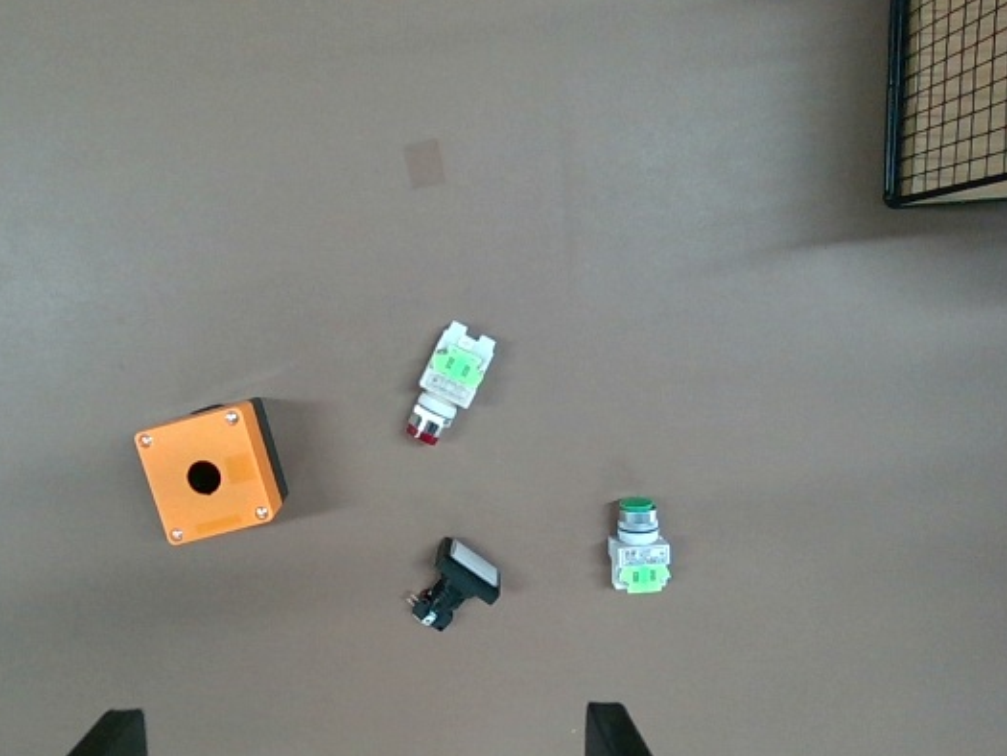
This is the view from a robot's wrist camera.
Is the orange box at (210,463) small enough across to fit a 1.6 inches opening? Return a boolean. false
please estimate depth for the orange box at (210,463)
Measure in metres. 0.478
